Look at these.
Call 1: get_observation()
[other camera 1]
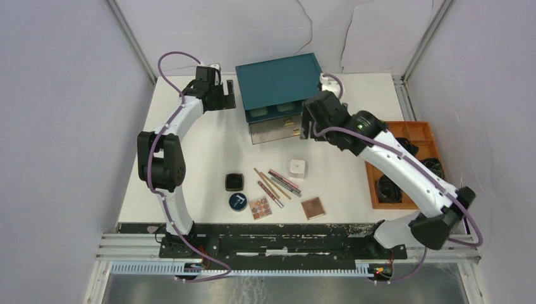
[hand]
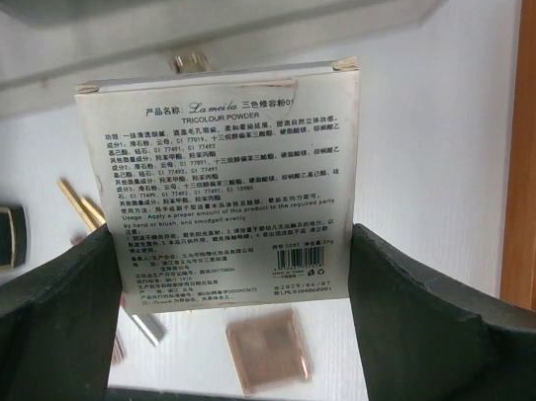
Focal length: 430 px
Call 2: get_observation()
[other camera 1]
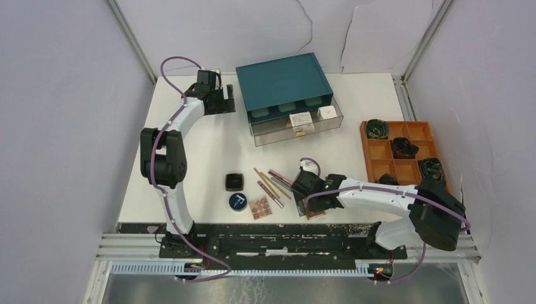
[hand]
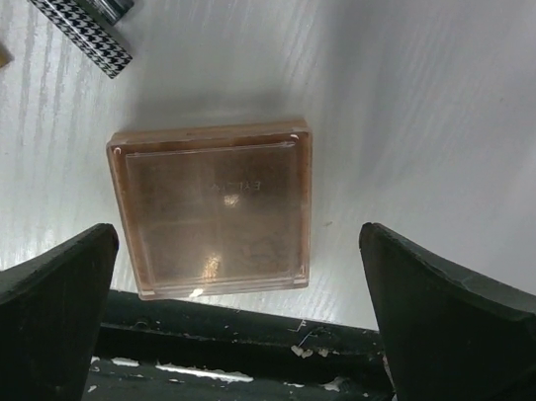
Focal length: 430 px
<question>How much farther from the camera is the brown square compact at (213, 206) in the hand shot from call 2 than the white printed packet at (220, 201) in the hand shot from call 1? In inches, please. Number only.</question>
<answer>1.0</answer>
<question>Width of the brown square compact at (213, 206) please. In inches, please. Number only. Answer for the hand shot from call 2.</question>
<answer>2.7</answer>
